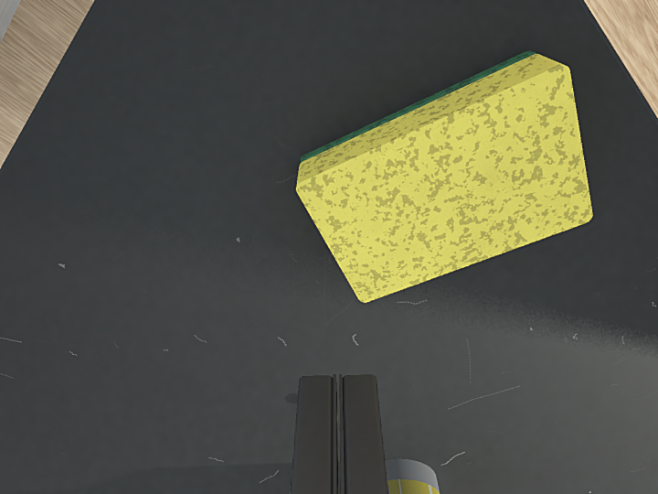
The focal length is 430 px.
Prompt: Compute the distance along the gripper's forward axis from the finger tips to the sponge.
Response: 0.061 metres

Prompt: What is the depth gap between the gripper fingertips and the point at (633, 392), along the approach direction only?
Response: 0.092 metres

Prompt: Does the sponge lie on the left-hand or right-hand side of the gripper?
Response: Right

